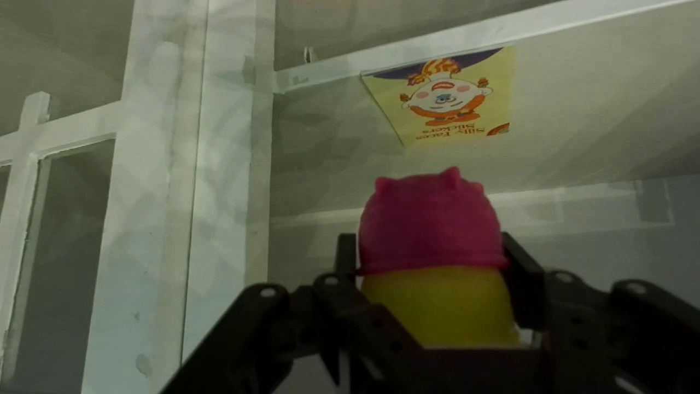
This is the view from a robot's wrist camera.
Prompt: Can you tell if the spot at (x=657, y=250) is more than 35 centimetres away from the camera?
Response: Yes

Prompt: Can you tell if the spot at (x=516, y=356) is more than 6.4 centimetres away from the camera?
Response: Yes

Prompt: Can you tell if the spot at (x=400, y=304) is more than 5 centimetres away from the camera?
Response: Yes

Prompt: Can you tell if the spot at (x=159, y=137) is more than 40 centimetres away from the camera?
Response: No

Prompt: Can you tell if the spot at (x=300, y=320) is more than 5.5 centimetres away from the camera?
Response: Yes

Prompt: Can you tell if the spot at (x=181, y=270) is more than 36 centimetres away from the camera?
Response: No

